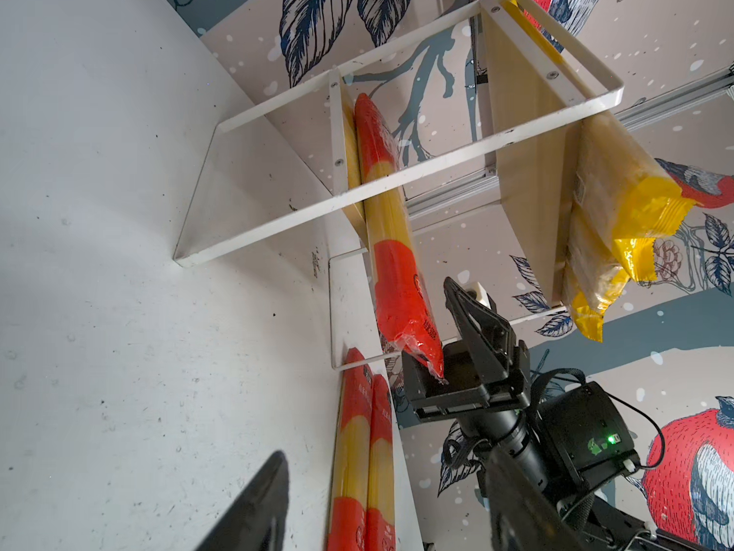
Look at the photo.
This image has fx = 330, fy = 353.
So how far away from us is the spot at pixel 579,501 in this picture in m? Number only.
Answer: 0.281
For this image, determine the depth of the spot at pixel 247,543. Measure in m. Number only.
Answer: 0.069
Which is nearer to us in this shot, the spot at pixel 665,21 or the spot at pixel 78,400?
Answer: spot at pixel 78,400
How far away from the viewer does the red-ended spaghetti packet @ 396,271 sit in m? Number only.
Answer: 0.252
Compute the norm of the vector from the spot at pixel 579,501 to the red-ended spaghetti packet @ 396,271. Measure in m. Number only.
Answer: 0.252
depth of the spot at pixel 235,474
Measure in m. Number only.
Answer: 0.282
